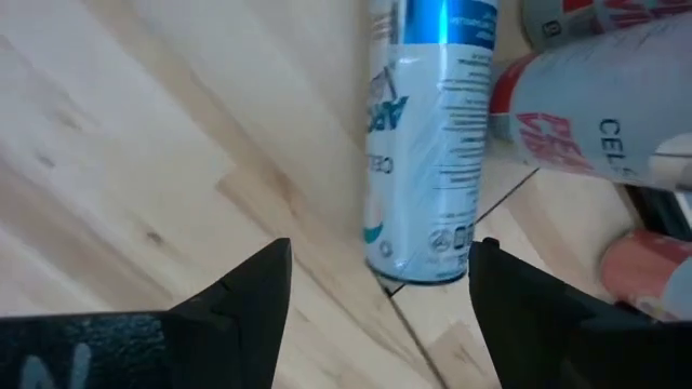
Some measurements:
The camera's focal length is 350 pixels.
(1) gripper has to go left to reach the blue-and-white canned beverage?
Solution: No.
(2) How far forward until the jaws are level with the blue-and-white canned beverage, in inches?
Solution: 2.0
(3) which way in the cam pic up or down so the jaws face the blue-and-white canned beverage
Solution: up
